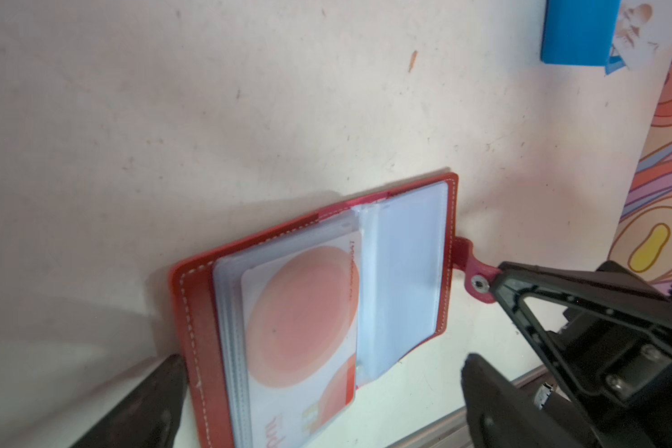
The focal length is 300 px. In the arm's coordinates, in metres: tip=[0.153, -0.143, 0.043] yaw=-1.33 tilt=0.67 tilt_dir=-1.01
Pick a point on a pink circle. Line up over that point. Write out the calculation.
Pink circle: pixel (301, 310)
Where the gripper would land: (282, 332)
Gap right in the picture ~ 0.008 m
Gap up in the picture ~ 0.005 m
Picture right, in the arm's axes = (cos(yaw), sin(yaw)) = (cos(-1.33), sin(-1.33)) = (0.238, -0.971)
Picture up, in the arm's axes = (-sin(yaw), cos(yaw)) = (0.971, 0.238)
Move = gap right * picture right + gap up * picture up = 0.008 * (0.238, -0.971) + 0.005 * (0.971, 0.238) = (0.007, -0.007) m
Target = tip + move = (0.153, -0.143) + (0.007, -0.007) = (0.160, -0.150) m
Distance to move = sqrt(0.007**2 + (-0.007)**2) = 0.010 m
Lined up before the move (within 0.02 m)? 0.010 < 0.02, so yes
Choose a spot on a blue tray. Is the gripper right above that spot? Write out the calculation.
Blue tray: pixel (583, 1)
Where the gripper would land: (282, 332)
Gap right in the picture ~ 0.213 m
Gap up in the picture ~ 0.137 m
Picture right, in the arm's axes = (cos(yaw), sin(yaw)) = (cos(-1.33), sin(-1.33)) = (0.238, -0.971)
Picture up, in the arm's axes = (-sin(yaw), cos(yaw)) = (0.971, 0.238)
Move = gap right * picture right + gap up * picture up = 0.213 * (0.238, -0.971) + 0.137 * (0.971, 0.238) = (0.184, -0.174) m
Target = tip + move = (0.153, -0.143) + (0.184, -0.174) = (0.337, -0.317) m
Distance to move = sqrt(0.184**2 + (-0.174)**2) = 0.253 m
Lined up (within 0.02 m)? 0.253 >= 0.02, so no
